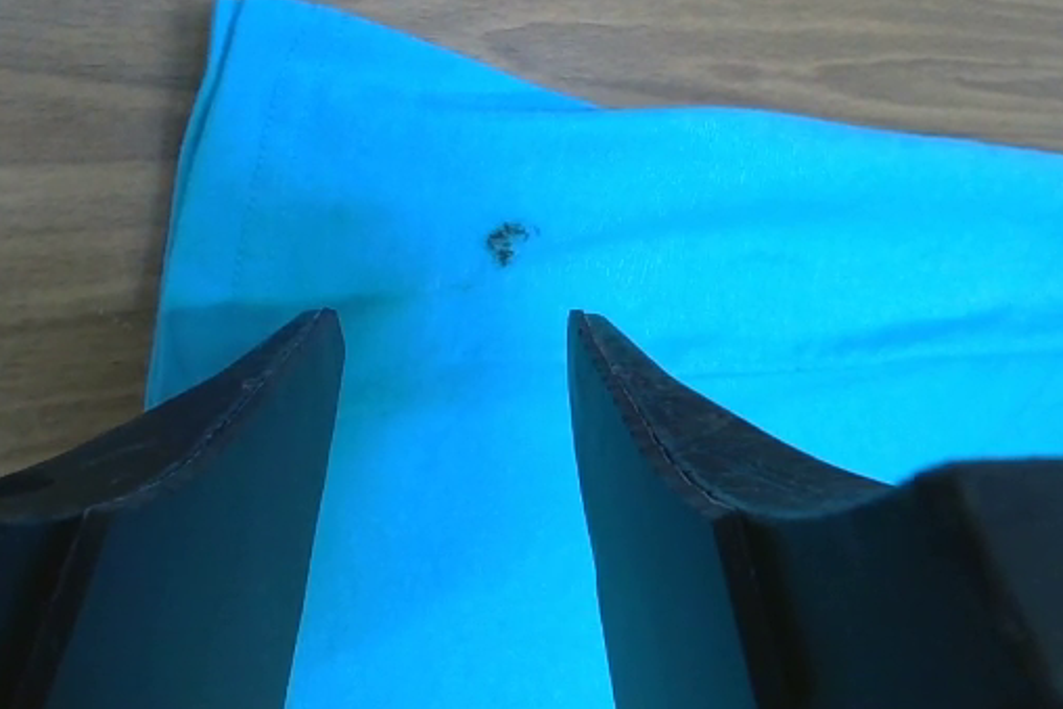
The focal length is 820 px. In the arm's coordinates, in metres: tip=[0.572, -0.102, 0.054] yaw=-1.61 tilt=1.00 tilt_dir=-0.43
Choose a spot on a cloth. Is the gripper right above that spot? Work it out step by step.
Cloth: at (905, 304)
Spot straight below the gripper: (390, 314)
Offset right in the picture ≈ 0.180 m
Offset up in the picture ≈ -0.007 m
Picture right, in the arm's axes = (cos(yaw), sin(yaw)) = (cos(-1.61), sin(-1.61)) = (-0.039, -0.999)
Picture up, in the arm's axes = (-sin(yaw), cos(yaw)) = (0.999, -0.039)
Move = offset right × picture right + offset up × picture up = 0.180 × (-0.039, -0.999) + (-0.007) × (0.999, -0.039) = (-0.014, -0.180) m
Target = tip + move = (0.572, -0.102) + (-0.014, -0.180) = (0.558, -0.282) m
Distance to move = √((-0.014)² + (-0.180)²) = 0.181 m
Lined up (within 0.02 m)? 0.181 ≥ 0.02, so no
